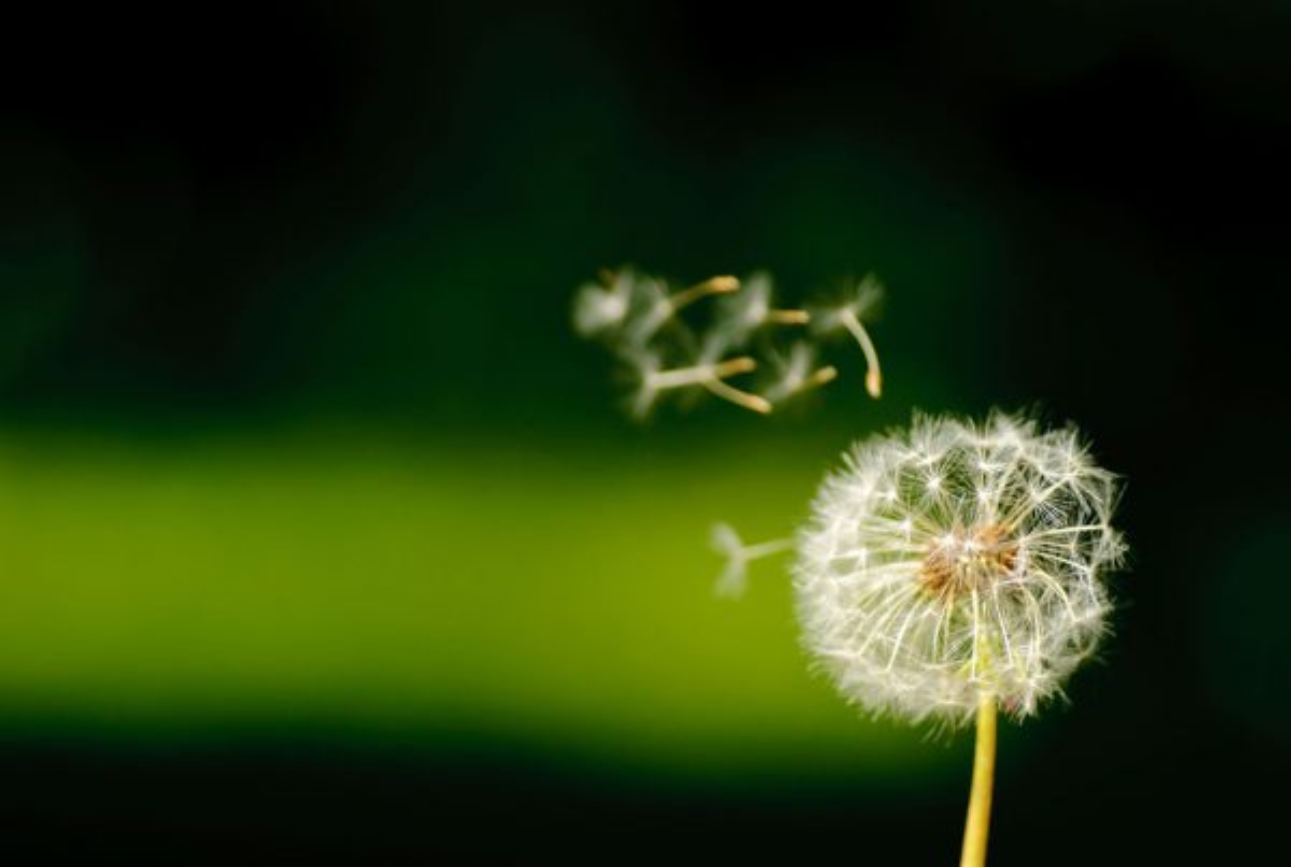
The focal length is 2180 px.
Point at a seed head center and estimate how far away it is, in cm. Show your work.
Pixel: (967, 560)
Endpoints: (919, 581), (1016, 541)
Span in pixels = √((1016 − 919)² + (581 − 541)²) = 105 px
Physical span ≈ 1.2 cm
Depth = focal length × physical span / span in pixels = 2180 × 1.2 / 105 = 24.9 cm
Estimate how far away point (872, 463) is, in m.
0.28
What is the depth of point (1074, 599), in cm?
26.0
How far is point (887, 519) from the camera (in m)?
0.27
